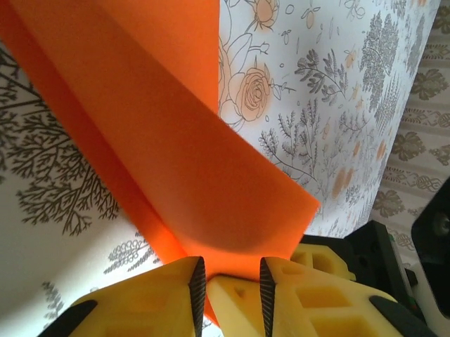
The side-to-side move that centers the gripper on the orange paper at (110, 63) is 3 cm to the left.
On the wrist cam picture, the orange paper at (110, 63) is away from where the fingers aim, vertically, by 7 cm up.
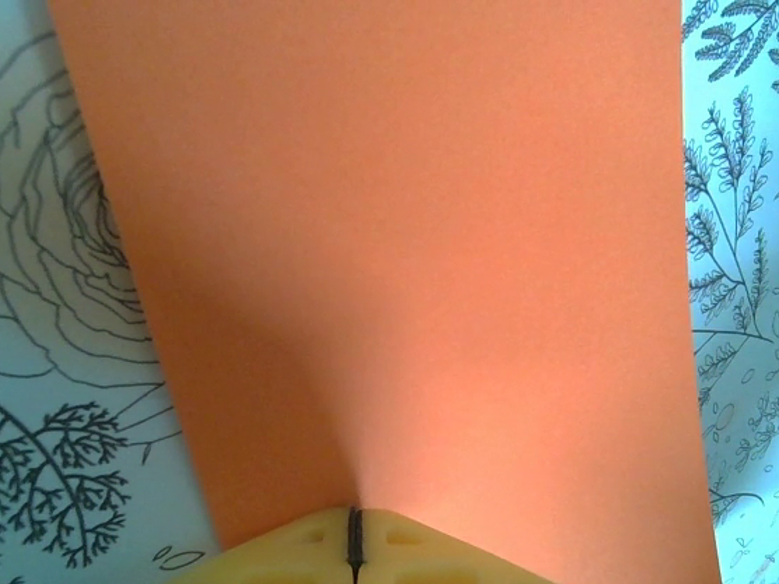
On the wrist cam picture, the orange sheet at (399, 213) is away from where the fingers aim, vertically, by 5 cm up.
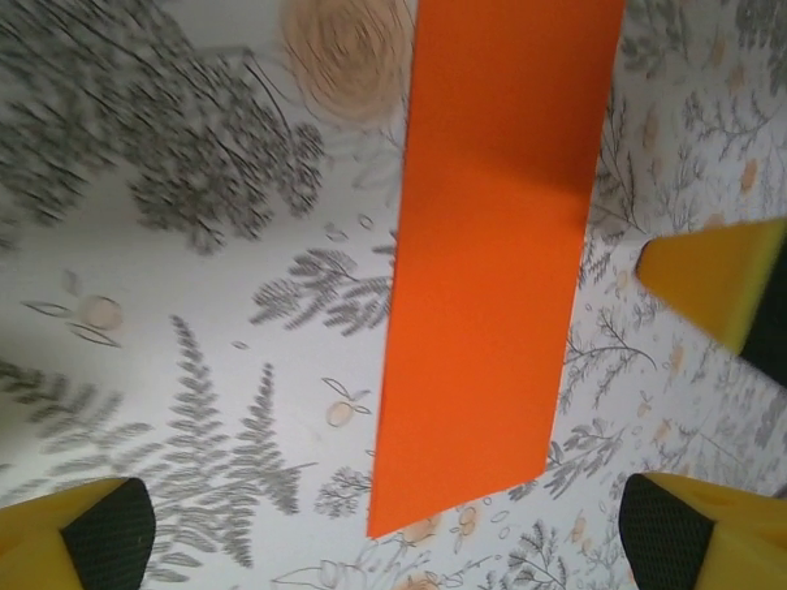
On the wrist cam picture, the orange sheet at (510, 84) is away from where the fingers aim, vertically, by 7 cm up.
